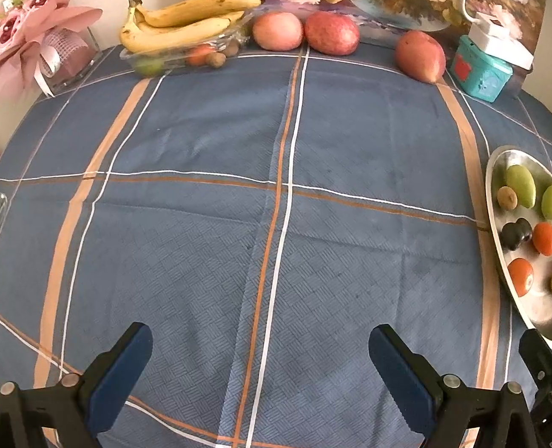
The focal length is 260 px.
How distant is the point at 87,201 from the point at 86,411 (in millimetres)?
248

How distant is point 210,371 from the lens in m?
0.160

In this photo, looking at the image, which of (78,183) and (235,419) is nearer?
(235,419)

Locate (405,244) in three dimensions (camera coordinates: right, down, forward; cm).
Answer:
(10.5, 1.5, 19.4)

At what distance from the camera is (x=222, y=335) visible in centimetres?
17.2

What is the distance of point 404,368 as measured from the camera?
0.071 m

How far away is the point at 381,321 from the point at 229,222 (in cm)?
14.0

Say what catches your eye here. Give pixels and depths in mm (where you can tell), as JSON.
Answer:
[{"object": "blue plaid cloth", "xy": [211, 204], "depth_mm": 215}, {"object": "pink bouquet", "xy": [29, 38]}, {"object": "clear glass dish", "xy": [152, 57]}]

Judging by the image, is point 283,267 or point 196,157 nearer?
point 283,267

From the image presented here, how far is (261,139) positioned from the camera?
0.242 meters

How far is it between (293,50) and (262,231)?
279mm

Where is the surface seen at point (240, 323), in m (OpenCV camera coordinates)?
(-0.025, 0.070, 0.175)

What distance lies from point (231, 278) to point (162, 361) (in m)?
0.085

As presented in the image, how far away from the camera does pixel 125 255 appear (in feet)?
0.657

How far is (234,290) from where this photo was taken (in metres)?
0.186

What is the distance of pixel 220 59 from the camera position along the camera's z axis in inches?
11.34

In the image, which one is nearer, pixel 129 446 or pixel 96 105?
pixel 129 446

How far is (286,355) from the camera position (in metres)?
0.164
